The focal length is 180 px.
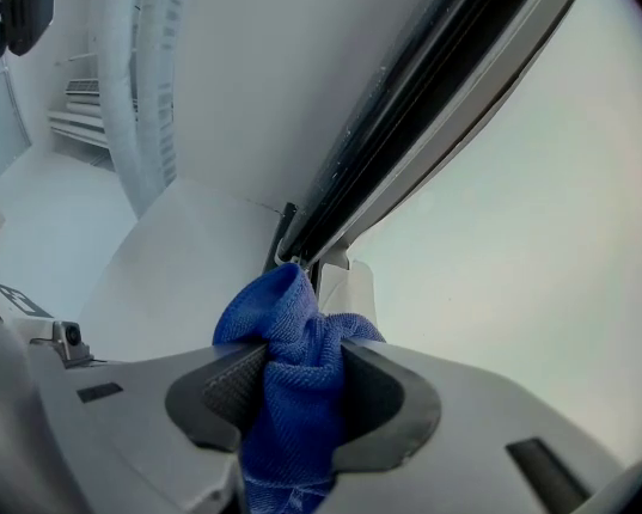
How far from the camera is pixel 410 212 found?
0.197 meters

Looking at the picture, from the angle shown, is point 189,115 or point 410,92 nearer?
point 410,92

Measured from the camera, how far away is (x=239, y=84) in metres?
0.174

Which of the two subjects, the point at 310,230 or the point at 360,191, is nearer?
the point at 360,191

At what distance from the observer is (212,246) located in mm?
282

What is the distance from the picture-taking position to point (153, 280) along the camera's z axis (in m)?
0.209

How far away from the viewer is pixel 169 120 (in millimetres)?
201

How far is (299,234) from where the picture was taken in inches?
8.48

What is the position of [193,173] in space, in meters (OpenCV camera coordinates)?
(-0.266, -0.173, 0.300)

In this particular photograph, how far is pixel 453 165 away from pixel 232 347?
0.237m

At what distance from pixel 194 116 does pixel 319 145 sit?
21.9cm

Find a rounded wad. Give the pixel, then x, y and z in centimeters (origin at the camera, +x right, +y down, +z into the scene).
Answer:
(277,304), at (-2.3, 2.6, 9.6)

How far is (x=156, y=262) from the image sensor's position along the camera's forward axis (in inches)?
8.69

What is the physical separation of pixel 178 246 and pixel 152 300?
0.099 meters

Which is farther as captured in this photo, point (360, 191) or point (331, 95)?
point (331, 95)

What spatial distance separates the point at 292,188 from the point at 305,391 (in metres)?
0.328

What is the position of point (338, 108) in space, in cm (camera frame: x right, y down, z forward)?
(3.0, -20.8, 20.8)

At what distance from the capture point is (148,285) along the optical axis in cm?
20.3
